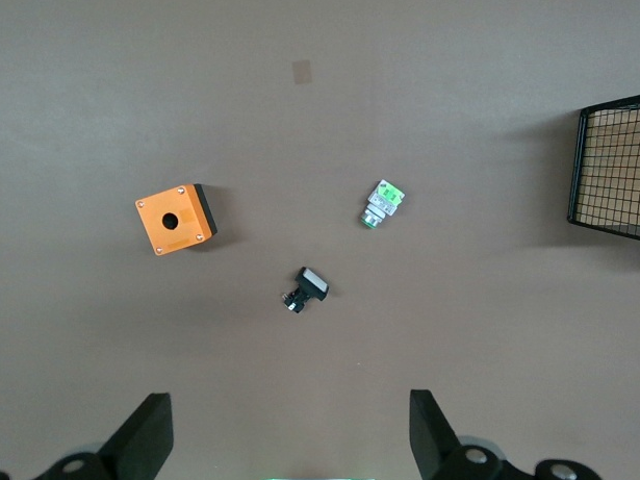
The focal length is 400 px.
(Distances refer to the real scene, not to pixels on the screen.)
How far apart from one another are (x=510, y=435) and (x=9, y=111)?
90.0 cm

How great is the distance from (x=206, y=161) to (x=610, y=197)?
0.559 m

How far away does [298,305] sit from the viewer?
1.945ft

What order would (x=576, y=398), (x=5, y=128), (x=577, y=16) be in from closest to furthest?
(x=577, y=16), (x=5, y=128), (x=576, y=398)

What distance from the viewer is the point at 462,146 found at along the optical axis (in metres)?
0.560

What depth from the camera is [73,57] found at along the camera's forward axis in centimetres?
54.7

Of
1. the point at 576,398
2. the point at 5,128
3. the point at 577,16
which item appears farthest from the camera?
the point at 576,398

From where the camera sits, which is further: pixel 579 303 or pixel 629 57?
pixel 579 303

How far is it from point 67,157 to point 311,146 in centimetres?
35.1

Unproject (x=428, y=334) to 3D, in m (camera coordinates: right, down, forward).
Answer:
(0.166, 0.145, 0.615)

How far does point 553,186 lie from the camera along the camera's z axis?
0.568 m

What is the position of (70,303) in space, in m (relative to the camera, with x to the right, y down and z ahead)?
(-0.387, 0.098, 0.616)

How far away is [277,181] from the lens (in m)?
0.574

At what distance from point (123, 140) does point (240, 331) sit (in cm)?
32.6

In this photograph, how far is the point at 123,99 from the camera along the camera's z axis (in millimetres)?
557

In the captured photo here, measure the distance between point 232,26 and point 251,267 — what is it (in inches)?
12.97

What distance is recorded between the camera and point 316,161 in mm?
567

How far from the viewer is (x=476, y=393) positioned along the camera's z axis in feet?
2.075

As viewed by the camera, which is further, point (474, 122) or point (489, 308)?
point (489, 308)

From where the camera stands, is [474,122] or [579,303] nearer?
[474,122]

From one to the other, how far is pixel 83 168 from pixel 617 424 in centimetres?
91.1

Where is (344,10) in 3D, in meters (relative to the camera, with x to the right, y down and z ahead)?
(0.033, -0.299, 0.530)

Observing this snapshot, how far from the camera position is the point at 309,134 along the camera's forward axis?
0.561m
